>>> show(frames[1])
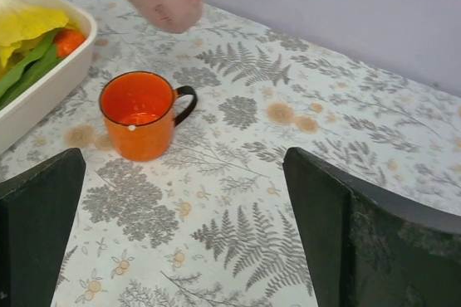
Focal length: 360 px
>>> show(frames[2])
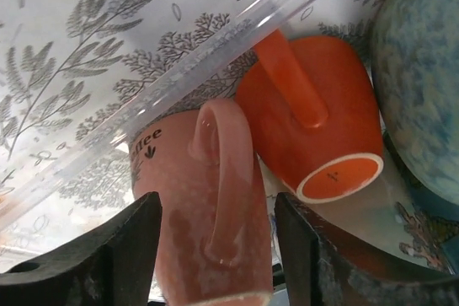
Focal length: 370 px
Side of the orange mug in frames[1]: left.
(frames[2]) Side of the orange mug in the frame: right.
